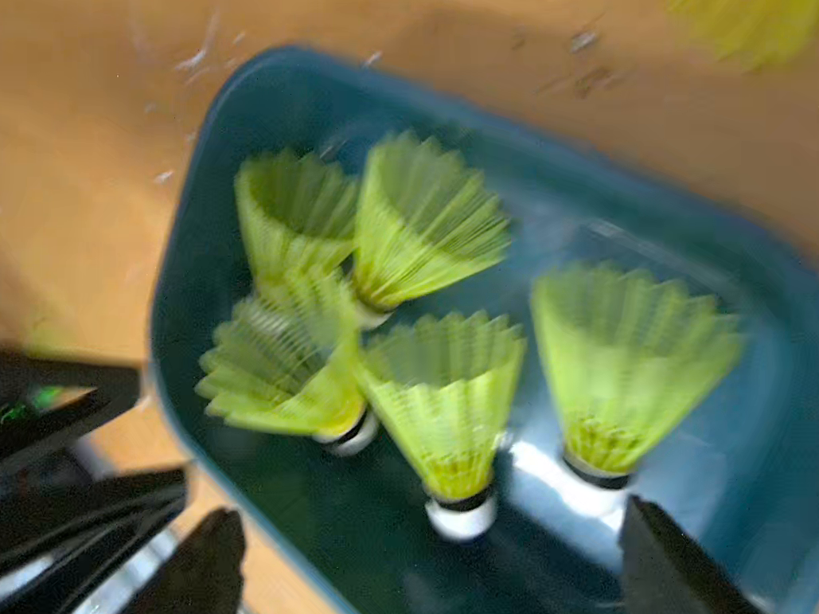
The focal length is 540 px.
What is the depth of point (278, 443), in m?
0.24
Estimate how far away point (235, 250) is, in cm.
25.2
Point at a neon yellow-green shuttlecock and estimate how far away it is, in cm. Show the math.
Pixel: (433, 227)
Edges: (381, 142), (444, 286)
Apparent span = √((444 - 381)² + (286 - 142)²) = 157 px
Actual span ≈ 5.8 cm
Distance = focal length · actual span / apparent span = 540 · 5.8 / 157 = 19.9 cm
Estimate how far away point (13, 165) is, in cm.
43.4
